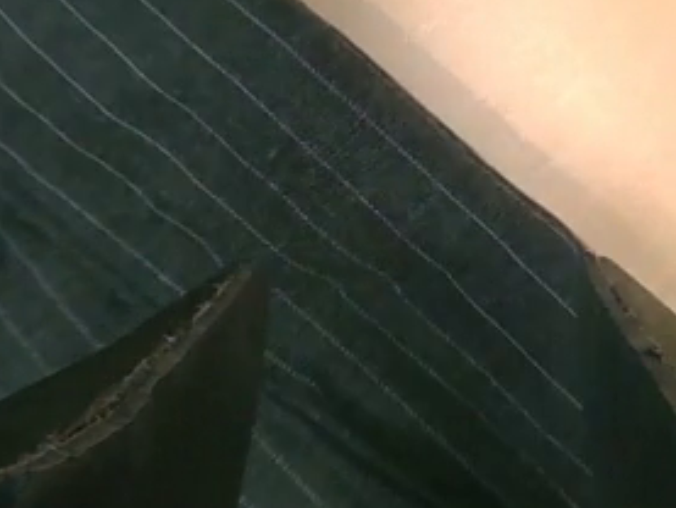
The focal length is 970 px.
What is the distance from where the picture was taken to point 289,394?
0.212 m

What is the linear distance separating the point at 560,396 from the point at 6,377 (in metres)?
0.126

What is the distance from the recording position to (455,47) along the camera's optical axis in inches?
8.24

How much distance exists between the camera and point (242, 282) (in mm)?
139

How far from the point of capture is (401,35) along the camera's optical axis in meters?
0.213

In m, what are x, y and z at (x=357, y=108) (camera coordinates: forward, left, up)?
(0.204, -0.004, 0.031)

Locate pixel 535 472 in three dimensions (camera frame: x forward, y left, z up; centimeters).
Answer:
(19.8, -4.0, -4.4)

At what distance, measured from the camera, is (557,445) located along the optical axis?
19.5 centimetres

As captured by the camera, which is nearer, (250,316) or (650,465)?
(650,465)

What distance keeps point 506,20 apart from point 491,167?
0.033 m

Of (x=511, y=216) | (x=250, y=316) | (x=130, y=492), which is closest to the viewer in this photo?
(x=130, y=492)

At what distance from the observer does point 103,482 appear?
87 millimetres

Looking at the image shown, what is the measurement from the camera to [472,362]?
0.200m

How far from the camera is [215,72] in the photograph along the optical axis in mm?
212

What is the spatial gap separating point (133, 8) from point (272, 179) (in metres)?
0.051

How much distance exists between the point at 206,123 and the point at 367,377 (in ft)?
0.212

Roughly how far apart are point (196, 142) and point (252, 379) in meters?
0.083

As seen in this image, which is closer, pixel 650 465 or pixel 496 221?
pixel 650 465

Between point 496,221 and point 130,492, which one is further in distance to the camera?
point 496,221

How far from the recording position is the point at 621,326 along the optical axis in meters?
0.111

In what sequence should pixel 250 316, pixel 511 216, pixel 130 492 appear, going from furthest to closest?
pixel 511 216 → pixel 250 316 → pixel 130 492

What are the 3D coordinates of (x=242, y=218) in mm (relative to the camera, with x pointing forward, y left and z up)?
(212, 20, 8)

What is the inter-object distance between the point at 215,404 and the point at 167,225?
3.93 inches
